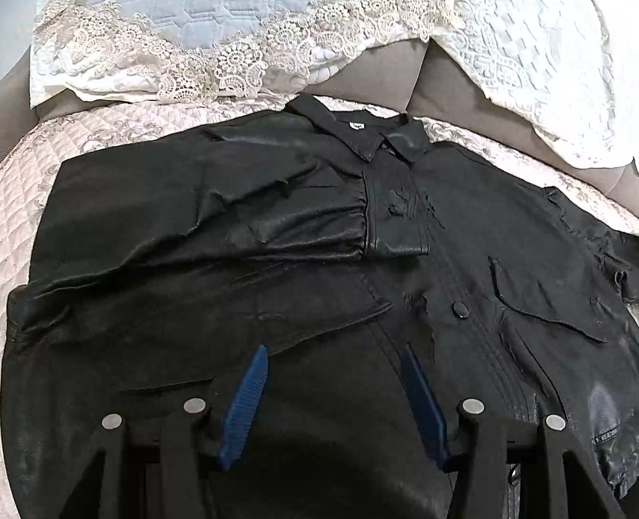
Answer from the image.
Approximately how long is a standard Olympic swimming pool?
50 metres

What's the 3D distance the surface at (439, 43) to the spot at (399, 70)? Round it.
9 centimeters

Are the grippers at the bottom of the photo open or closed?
The gripper jaws appear to be open.

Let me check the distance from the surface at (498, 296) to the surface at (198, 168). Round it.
26 centimeters

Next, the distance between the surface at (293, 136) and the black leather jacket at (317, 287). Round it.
18 centimeters

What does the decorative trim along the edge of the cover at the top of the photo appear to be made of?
Cream-coloured lace

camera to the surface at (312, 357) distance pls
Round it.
15 centimeters

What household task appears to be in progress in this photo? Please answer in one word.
Folding

